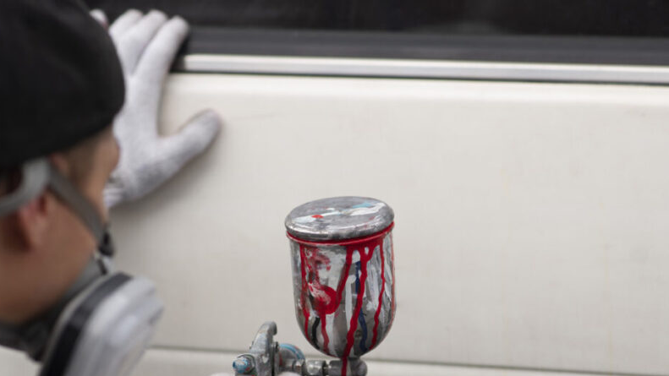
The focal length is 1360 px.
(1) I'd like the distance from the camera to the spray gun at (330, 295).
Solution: 107.0cm or so.
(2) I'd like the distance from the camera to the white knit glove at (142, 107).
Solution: 124.3cm or so.
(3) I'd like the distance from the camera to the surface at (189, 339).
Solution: 129.0cm or so.
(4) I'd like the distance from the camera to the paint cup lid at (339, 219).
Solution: 105.5cm or so.
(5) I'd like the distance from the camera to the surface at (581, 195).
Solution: 117.7cm or so.
